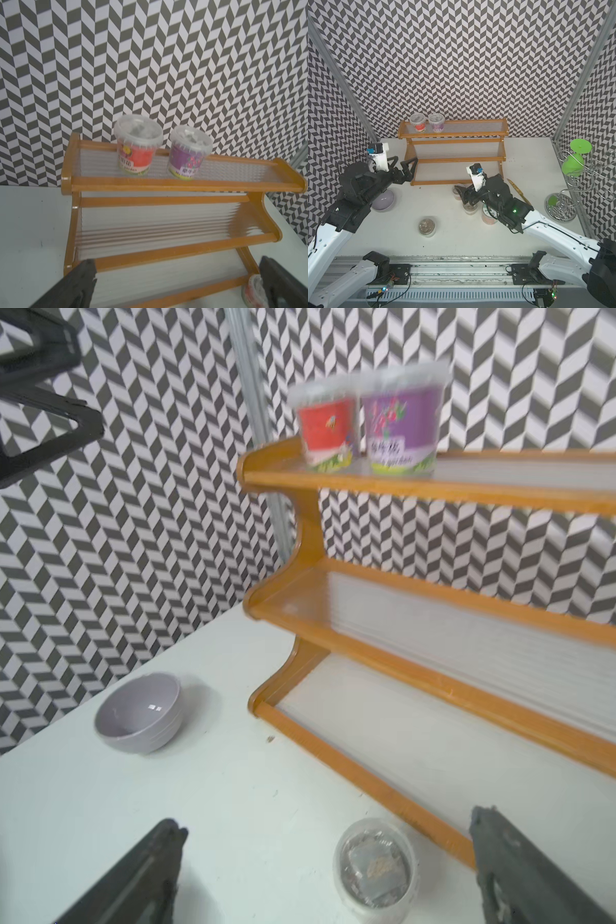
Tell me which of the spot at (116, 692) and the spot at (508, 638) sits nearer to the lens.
the spot at (508, 638)
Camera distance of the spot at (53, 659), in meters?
0.586 m
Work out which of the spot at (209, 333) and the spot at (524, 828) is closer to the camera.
the spot at (524, 828)
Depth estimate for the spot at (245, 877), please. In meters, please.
0.329 m
